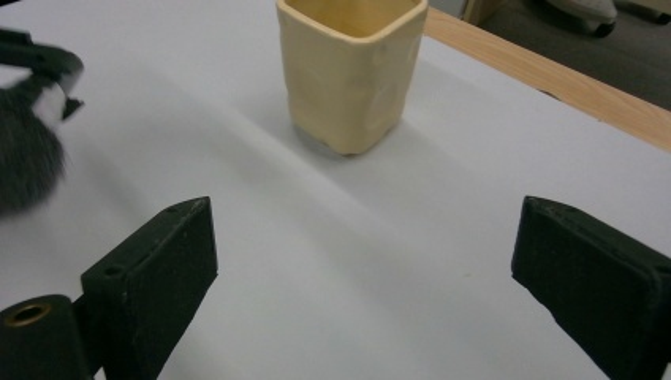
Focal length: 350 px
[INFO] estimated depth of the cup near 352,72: 8.6in
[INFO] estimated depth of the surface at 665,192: 11.0in
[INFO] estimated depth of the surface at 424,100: 13.3in
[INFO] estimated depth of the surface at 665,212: 10.6in
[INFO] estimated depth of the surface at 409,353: 8.2in
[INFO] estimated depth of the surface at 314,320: 8.6in
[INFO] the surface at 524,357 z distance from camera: 8.2in
